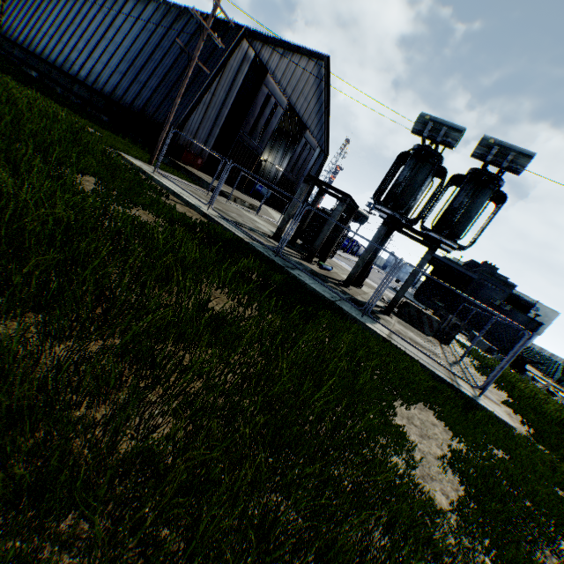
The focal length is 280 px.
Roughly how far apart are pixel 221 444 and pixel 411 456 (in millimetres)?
2849

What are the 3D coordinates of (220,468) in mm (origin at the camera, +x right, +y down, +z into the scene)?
(-422, 1285, 1944)

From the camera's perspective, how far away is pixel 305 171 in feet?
132

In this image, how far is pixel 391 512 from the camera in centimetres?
241

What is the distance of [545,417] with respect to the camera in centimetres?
823

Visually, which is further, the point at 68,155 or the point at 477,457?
the point at 68,155

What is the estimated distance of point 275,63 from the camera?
25500 mm

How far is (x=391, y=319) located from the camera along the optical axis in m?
11.8

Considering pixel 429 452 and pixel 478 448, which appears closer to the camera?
pixel 429 452

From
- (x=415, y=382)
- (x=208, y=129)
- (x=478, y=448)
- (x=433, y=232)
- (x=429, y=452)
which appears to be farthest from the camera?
(x=208, y=129)

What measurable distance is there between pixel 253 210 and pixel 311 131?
717 inches

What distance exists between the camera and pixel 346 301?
930cm

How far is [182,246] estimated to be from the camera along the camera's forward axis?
16.1 ft

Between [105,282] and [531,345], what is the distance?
78255 mm

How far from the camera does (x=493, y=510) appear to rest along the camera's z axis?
10.9ft

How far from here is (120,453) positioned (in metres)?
1.81

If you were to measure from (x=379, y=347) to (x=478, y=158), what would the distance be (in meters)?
8.66

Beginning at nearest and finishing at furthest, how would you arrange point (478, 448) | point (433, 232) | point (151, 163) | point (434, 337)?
point (478, 448) → point (433, 232) → point (434, 337) → point (151, 163)

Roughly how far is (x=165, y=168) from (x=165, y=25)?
16425 millimetres

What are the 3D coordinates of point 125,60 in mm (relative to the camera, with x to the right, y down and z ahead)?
(-13668, -19366, 24641)

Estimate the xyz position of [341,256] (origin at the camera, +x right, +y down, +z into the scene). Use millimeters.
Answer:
(7712, -3256, 36562)

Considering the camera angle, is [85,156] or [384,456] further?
[85,156]

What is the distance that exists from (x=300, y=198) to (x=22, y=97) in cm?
1162
